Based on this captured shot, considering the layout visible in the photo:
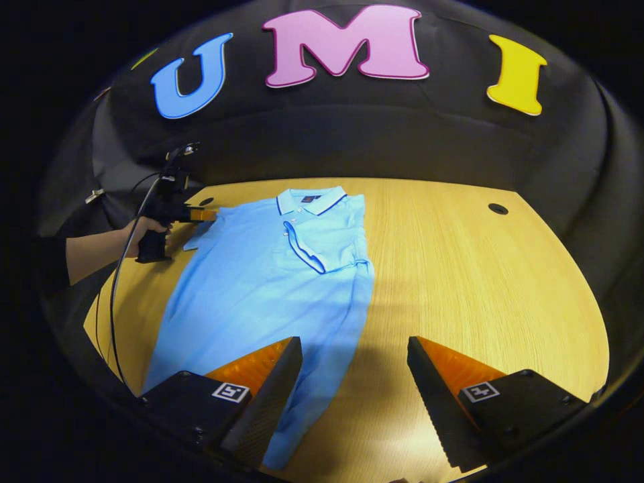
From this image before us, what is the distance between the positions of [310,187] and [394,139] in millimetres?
267

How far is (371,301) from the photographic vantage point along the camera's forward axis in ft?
0.863

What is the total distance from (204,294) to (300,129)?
1.528 feet

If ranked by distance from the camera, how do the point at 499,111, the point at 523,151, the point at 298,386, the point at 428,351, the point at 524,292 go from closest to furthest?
the point at 428,351
the point at 298,386
the point at 524,292
the point at 499,111
the point at 523,151

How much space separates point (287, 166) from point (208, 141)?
0.279 meters

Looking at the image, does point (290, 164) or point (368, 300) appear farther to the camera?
point (290, 164)

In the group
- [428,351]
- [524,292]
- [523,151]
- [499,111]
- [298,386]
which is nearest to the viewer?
[428,351]

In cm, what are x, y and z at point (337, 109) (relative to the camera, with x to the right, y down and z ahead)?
(2.1, -34.4, 40.5)

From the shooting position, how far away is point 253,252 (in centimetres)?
38.0

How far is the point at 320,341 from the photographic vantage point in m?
0.227

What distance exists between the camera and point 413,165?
501mm

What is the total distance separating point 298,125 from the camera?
1.513 ft

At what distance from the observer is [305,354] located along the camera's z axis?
0.707ft

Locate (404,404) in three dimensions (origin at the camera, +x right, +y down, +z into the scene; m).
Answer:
(0.074, 0.189, 0.145)

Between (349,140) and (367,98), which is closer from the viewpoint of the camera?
(367,98)

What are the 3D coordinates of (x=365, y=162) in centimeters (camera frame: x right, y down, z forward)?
(11.1, -24.3, 53.1)

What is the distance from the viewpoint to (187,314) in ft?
0.917

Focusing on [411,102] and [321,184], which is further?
[321,184]

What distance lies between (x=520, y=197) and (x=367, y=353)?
642mm

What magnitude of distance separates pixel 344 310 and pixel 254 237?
254mm

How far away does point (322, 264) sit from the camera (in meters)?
0.315

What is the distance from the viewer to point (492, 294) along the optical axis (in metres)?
0.223

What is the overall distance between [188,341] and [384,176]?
0.617 metres
